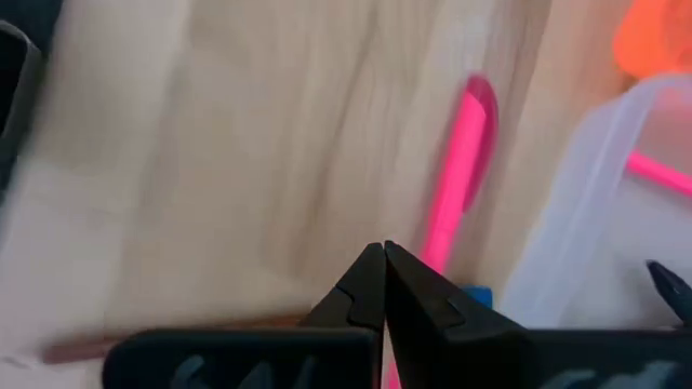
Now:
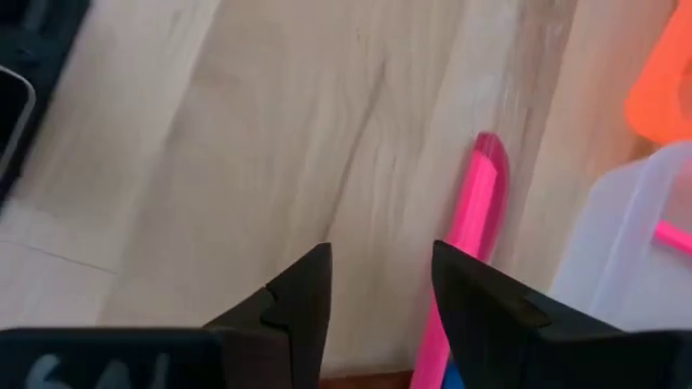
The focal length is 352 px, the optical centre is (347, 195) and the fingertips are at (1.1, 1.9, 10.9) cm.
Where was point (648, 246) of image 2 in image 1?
[619, 180]
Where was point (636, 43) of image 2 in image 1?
out of view
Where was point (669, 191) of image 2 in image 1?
[643, 126]
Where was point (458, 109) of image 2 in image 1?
[449, 51]
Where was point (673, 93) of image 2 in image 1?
[658, 26]
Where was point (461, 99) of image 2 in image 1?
[451, 41]
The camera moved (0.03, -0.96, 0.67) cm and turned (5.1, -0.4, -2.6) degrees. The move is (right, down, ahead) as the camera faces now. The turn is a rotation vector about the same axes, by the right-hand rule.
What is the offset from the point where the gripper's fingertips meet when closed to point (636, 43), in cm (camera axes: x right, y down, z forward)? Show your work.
Match in image 1: out of view, so can't triangulate
Depth by eye ~ 14.7 cm
Right of the camera = (x - centre x) * depth / focal length = (636 - 347) * 14.7 / 352 = 12.1 cm
Down from the camera = (y - centre y) * depth / focal length = (43 - 195) * 14.7 / 352 = -6.3 cm
From the fingertips = (right, down, depth) - fingertips = (12.1, -6.3, 14.7) - (1.1, 1.9, 10.9) = (11.0, -8.2, 3.8) cm
Between the fingers? no
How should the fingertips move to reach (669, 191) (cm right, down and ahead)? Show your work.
Match in image 1: (643, 126)
Lens distortion: small, but the parallax is too slight for a reliable depth
Depth by eye ~ 13.4 cm
Right of the camera = (x - centre x) * depth / focal length = (669 - 347) * 13.4 / 352 = 12.3 cm
Down from the camera = (y - centre y) * depth / focal length = (191 - 195) * 13.4 / 352 = -0.2 cm
From the fingertips = (right, down, depth) - fingertips = (12.3, -0.2, 13.4) - (1.1, 1.9, 10.9) = (11.2, -2.1, 2.5) cm
Between the fingers? no
